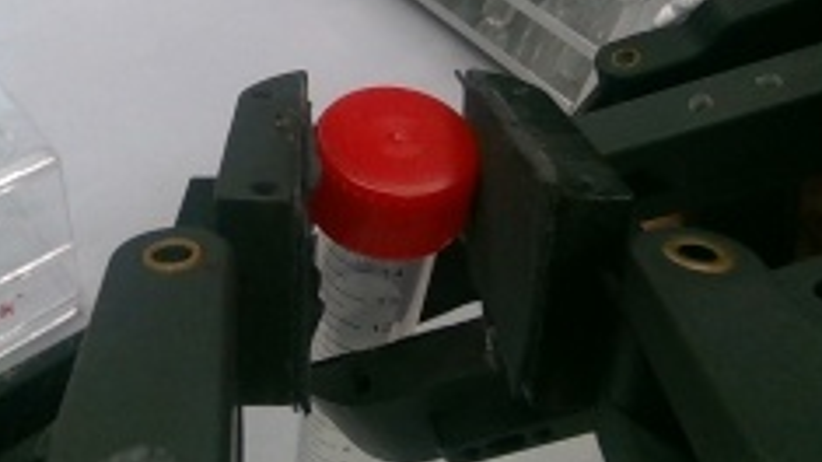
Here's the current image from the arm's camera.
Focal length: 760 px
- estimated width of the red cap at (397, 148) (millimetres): 19
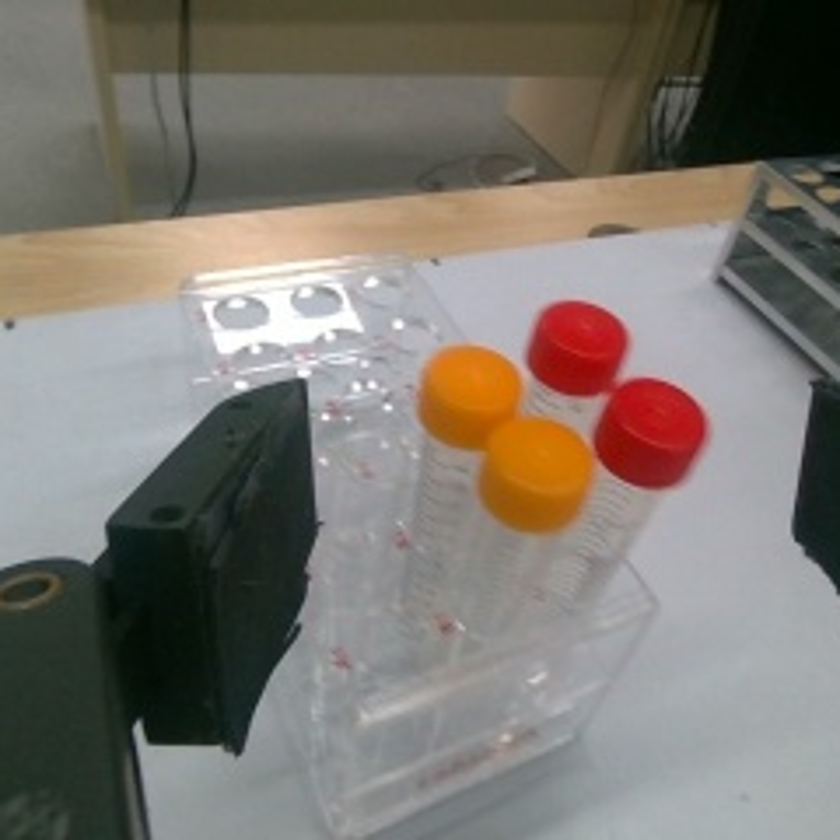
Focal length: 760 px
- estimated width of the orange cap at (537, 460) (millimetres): 20
